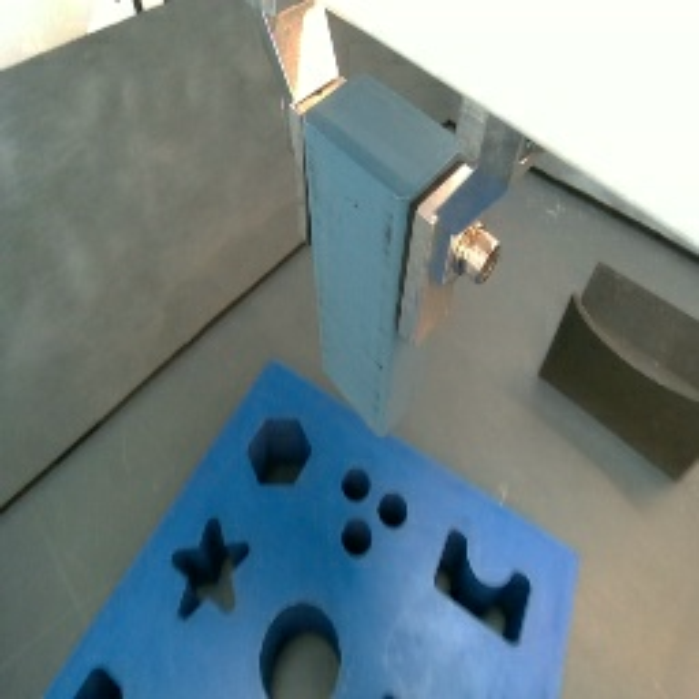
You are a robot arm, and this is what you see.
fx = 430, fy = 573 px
checking depth order, point <329, 580> or point <648, 607> nearer the camera?
point <329, 580>
Range to point <288, 288>? Report lengths in inches. Digits only.
17.3
Measure how far point <648, 607> and point <288, 288> are from each other. Report lengths in inches. Digits only.
13.9
Please tell me the depth of point <244, 369> as seen from the camera. Report lengths in inches. Digits only.
15.2
Depth to point <405, 214>, please. Report lengths in inches. Digits only.
4.3
Is point <323, 410> nearer the camera than point <241, 607>, or is it the reverse?
point <241, 607>
Estimate how far point <329, 580> lies from point <323, 410> in the physical scene. Report lengths in inches. Digits only.
3.5
Tell me how far it is between point <405, 214> and point <244, 369>. Report lengths in inches. Digits only.
11.8
